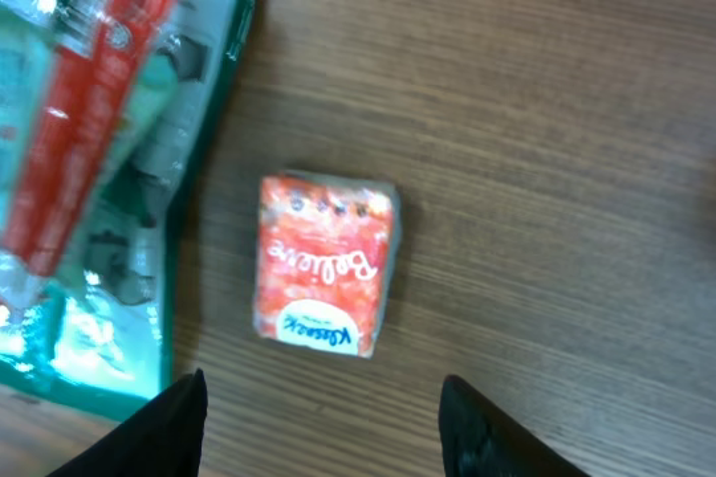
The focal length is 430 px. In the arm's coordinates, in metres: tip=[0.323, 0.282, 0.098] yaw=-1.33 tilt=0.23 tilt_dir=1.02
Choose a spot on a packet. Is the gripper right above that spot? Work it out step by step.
Packet: pixel (330, 216)
Going straight down, the gripper lands at: (355, 272)
Gap right in the image: about -0.010 m
Gap up in the image: about 0.023 m
Image right, in the arm's axes = (cos(yaw), sin(yaw)) = (cos(-1.33), sin(-1.33)) = (0.238, -0.971)
Image up, in the arm's axes = (-sin(yaw), cos(yaw)) = (0.971, 0.238)
Move = gap right * image right + gap up * image up = -0.010 * (0.238, -0.971) + 0.023 * (0.971, 0.238) = (0.020, 0.015) m
New position = tip + move = (0.323, 0.282) + (0.020, 0.015) = (0.343, 0.297) m
Distance to move = sqrt(0.020^2 + 0.015^2) = 0.025 m
Lined up (within 0.02 m)? 0.025 >= 0.02, so no
